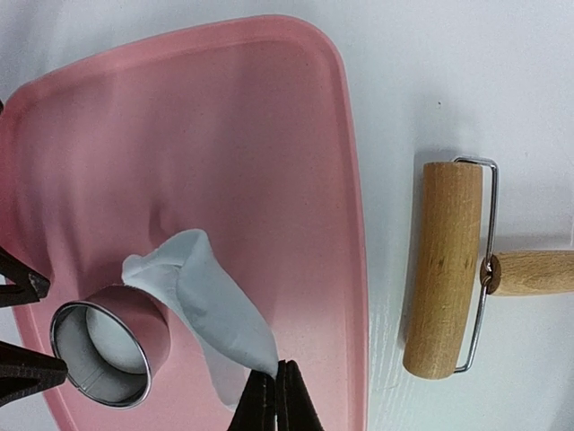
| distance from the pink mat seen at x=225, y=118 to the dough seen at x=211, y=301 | 9.5cm |
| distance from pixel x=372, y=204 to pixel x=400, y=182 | 1.8cm |
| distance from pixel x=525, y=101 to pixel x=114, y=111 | 24.4cm |
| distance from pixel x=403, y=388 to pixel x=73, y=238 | 21.4cm |
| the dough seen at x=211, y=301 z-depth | 8.4cm |
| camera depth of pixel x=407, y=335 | 14.3cm |
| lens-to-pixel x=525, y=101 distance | 14.1cm |
